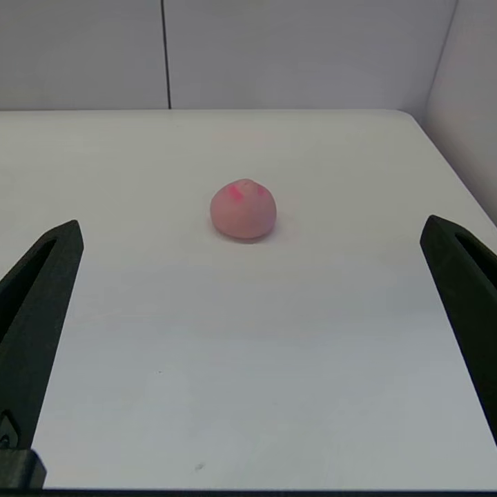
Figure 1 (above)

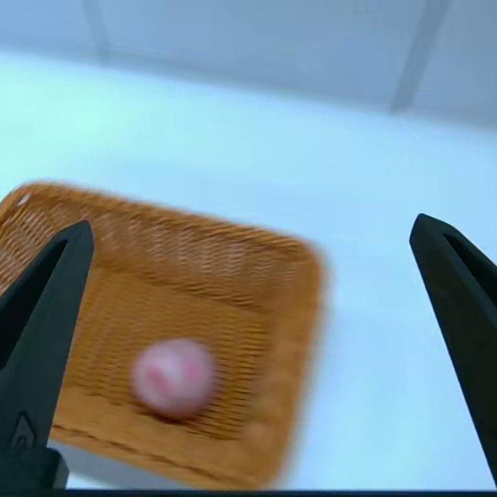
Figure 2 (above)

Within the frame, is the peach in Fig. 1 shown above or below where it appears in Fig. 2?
above
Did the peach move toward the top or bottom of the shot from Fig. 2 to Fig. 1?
top
